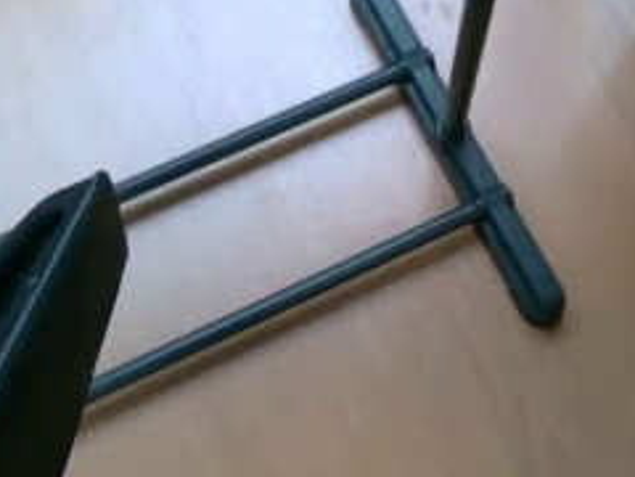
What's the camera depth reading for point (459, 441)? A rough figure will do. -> That's 0.72 meters.
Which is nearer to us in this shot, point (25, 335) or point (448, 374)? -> Point (25, 335) is the nearer one.
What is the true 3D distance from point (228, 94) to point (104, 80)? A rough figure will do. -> ~0.12 meters
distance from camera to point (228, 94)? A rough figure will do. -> Looks like 0.82 meters.
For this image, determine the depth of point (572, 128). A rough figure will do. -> Somewhere near 0.81 meters.
